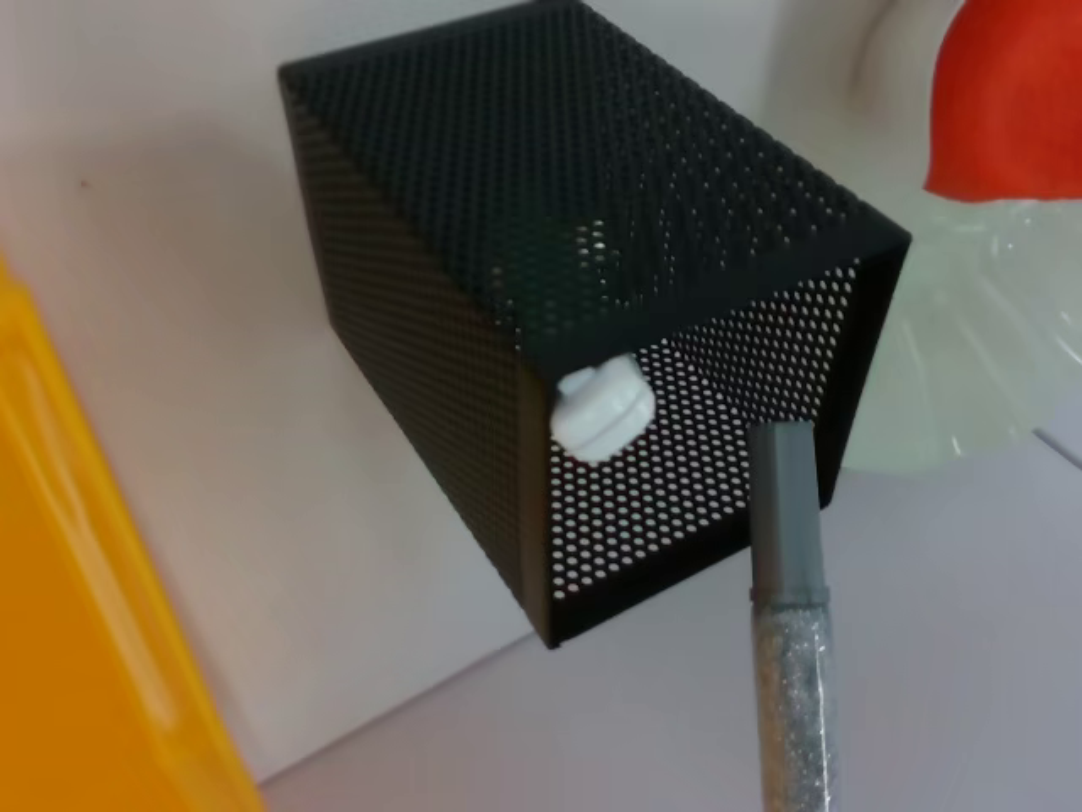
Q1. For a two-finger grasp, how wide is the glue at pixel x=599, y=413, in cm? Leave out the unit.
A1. 1.6

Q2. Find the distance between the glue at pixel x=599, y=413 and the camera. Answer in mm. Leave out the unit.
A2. 144

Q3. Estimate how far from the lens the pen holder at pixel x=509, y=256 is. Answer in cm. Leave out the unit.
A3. 16.4

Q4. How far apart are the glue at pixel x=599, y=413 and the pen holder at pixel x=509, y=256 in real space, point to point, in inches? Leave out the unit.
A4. 1.4

